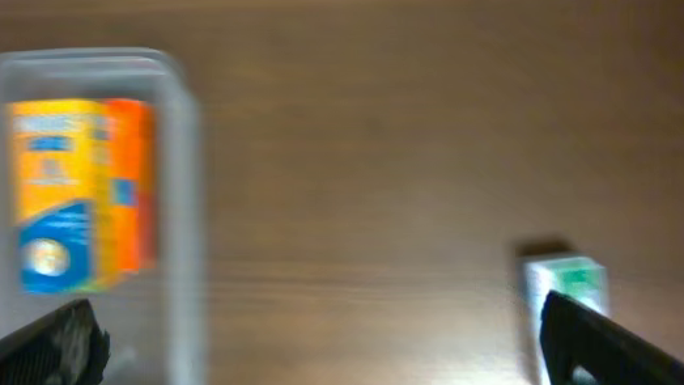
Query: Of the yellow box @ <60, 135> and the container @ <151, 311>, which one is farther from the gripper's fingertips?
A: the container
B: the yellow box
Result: A: the container
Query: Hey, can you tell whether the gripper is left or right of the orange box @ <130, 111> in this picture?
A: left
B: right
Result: B: right
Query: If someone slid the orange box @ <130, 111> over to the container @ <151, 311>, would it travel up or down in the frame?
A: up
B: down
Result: B: down
